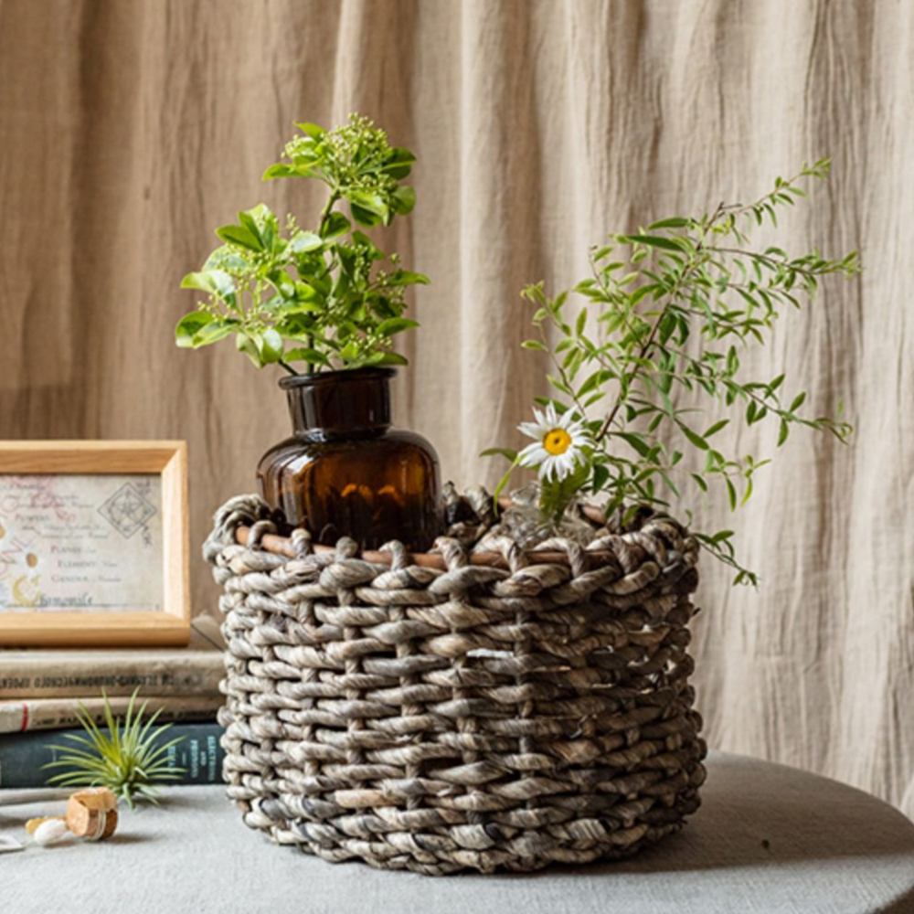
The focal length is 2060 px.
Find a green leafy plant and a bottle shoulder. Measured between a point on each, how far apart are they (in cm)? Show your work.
Green leafy plant: pixel (670, 360), depth ≈ 114.0 cm
Bottle shoulder: pixel (352, 447), depth ≈ 114.7 cm
Difference in the image plane ≈ 18.3 cm
Depth difference = 114.7 - 114.0 = 0.7 cm
Straight-line distance = sqrt(difference in the image plane^2 + depth difference^2) = sqrt(18.3^2 + 0.7^2) = 18.3 cm
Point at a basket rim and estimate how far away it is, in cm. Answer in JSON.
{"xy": [435, 557], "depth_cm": 105.1}
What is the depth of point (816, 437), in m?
1.62
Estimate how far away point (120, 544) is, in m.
1.37
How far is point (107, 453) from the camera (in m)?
1.39
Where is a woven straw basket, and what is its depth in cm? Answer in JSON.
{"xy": [457, 694], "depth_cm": 104.9}
